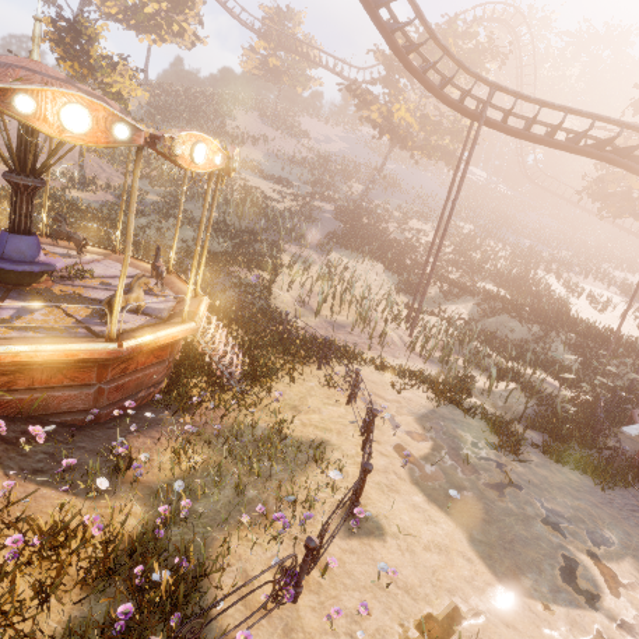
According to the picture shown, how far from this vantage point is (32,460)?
7.30 meters

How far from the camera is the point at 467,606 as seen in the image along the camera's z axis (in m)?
6.23

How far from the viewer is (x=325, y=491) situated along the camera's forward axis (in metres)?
7.81

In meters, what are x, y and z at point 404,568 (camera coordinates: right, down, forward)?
(1.29, 3.70, 6.60)

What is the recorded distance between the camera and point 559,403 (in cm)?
1406

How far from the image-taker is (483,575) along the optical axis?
269 inches

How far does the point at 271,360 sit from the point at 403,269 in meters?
16.0

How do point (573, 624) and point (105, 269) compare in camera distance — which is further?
point (105, 269)

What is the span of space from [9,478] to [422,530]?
633cm

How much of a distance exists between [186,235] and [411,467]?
16.5 m

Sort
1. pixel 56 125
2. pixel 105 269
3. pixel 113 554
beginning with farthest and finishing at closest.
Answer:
pixel 105 269
pixel 56 125
pixel 113 554

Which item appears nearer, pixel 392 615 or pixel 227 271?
pixel 392 615

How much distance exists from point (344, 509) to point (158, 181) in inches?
1027

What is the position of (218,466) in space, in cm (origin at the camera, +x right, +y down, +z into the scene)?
(-166, 248, 776)

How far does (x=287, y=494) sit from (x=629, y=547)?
6.89 metres

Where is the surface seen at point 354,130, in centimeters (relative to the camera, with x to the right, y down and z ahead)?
(569, -2937, 6902)

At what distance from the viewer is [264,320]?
618 inches

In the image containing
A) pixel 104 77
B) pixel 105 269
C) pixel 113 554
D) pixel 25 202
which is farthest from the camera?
pixel 104 77

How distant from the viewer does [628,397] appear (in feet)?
57.3

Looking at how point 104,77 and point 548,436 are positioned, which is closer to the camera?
point 548,436

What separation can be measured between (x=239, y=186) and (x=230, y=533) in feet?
96.4

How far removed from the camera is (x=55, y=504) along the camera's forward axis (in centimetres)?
664

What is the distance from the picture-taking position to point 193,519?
6.74 meters
